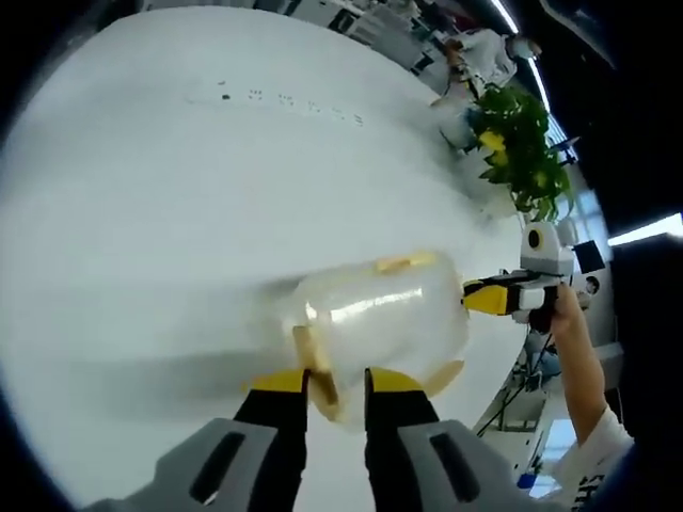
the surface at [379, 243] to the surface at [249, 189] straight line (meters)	0.162
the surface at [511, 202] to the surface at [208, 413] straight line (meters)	0.682
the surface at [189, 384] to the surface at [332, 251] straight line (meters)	0.184
